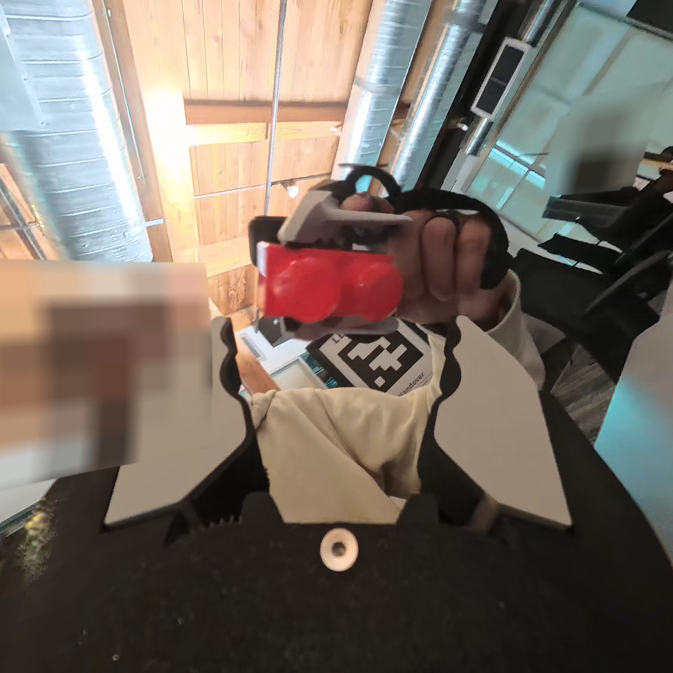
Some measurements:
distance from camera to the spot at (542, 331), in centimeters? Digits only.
403.2
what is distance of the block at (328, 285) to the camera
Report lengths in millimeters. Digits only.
127
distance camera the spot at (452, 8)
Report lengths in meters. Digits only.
2.464
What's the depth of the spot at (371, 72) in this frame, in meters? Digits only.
2.416
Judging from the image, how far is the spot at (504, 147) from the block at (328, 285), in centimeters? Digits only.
565.3
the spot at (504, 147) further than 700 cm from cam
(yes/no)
no
